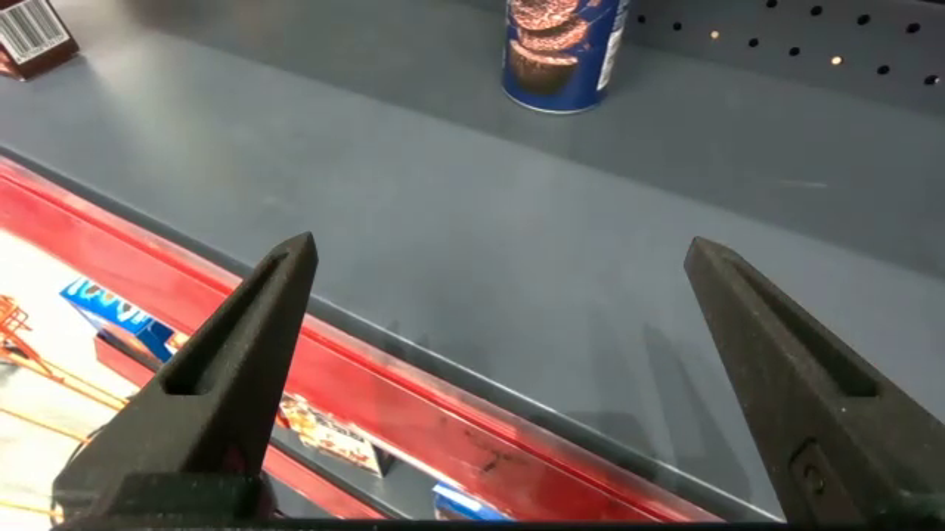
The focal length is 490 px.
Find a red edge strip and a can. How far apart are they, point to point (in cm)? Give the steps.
Red edge strip: at (513, 463), depth ≈ 17.8 cm
Can: at (563, 31), depth ≈ 25.8 cm
Difference in the image plane ≈ 20.0 cm
Depth difference = 25.8 − 17.8 = 8.0 cm
Total distance = √(difference in the image plane² + depth difference²) = √(20.0² + 8.0²) = 21.5 cm
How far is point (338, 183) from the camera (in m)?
0.25
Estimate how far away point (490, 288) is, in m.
0.22
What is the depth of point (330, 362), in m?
0.19
